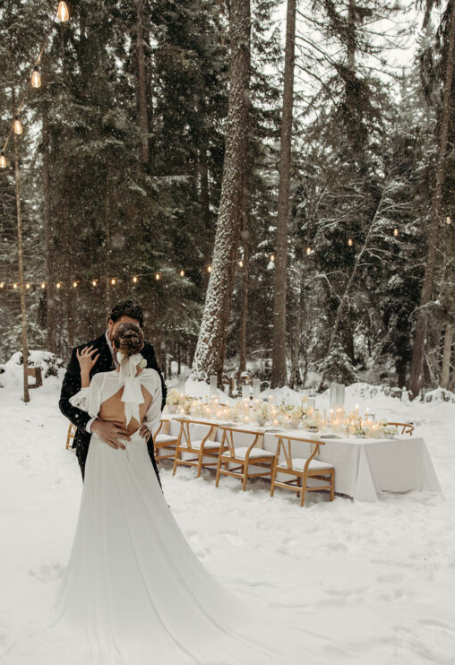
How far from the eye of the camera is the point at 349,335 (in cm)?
2160

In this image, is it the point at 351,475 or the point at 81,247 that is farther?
the point at 81,247

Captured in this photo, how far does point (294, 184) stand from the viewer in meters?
23.2

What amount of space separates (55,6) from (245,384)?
1277cm

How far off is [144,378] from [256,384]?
721 centimetres

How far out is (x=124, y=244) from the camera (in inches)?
705

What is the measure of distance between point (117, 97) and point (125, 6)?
299 cm

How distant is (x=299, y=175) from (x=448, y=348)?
7.86m

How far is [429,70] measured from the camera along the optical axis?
53.4ft

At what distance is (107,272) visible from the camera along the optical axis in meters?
17.3

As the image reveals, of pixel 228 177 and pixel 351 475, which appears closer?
pixel 351 475

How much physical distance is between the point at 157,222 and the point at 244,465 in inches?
481

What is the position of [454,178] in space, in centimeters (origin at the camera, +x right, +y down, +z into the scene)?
(634, -430, 1607)

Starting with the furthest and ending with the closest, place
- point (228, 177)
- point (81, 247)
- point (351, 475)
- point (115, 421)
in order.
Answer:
point (81, 247) > point (228, 177) > point (351, 475) > point (115, 421)

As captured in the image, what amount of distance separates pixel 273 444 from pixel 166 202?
38.3 feet

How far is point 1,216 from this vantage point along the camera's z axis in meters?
21.4

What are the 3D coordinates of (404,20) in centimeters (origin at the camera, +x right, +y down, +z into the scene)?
(483, -854, 1547)

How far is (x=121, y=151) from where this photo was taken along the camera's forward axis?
1703 centimetres

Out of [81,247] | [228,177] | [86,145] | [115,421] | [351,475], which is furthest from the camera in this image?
[81,247]

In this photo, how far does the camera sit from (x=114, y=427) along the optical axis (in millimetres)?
3384

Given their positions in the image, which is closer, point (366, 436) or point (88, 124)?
point (366, 436)

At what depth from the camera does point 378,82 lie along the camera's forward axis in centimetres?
1592

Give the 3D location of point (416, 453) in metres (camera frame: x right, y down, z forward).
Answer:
(2.39, 1.54, 7.42)
